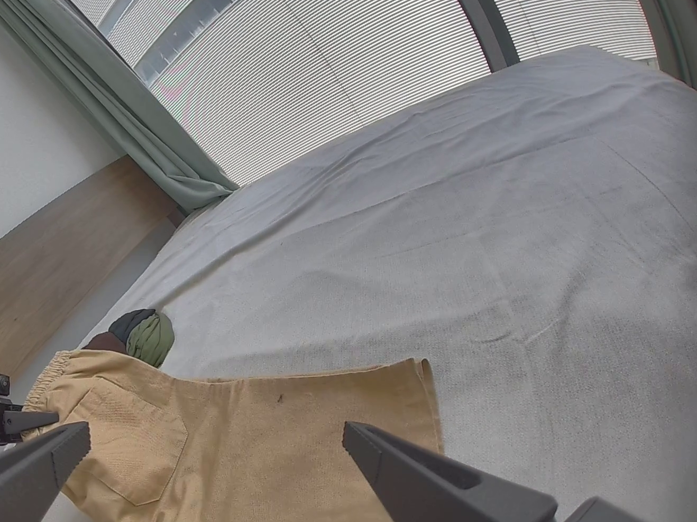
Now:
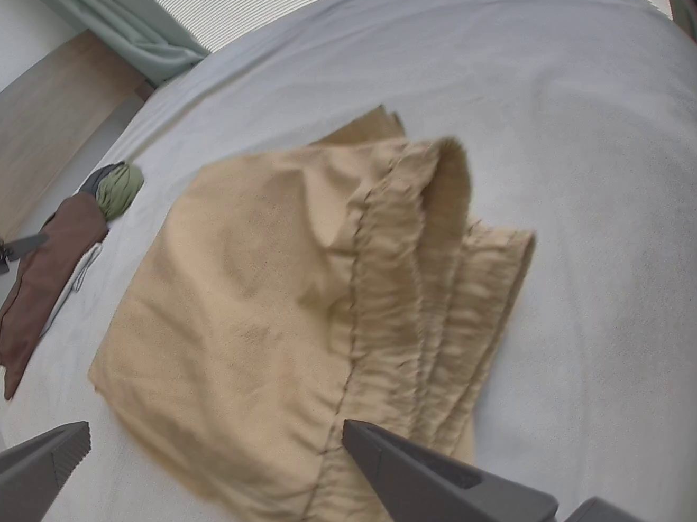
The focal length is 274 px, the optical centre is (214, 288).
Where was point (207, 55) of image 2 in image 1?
[234, 190]
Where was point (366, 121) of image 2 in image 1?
[393, 371]
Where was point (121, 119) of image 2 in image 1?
[154, 243]
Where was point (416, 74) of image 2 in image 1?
[442, 287]
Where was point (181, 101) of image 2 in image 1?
[211, 245]
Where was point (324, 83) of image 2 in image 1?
[352, 279]
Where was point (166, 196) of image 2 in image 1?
[197, 377]
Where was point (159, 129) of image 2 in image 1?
[190, 280]
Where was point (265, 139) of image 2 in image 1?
[295, 344]
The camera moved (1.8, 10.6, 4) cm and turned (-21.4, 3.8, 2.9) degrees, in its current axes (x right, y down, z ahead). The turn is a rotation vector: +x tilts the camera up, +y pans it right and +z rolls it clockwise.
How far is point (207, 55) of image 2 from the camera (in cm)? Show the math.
In image 1: (234, 190)
Lens distortion: too large to triangulate
Depth ~ 98.0 cm
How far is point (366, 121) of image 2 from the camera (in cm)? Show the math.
In image 1: (393, 371)
Lens distortion: too large to triangulate
Depth ~ 16.7 cm
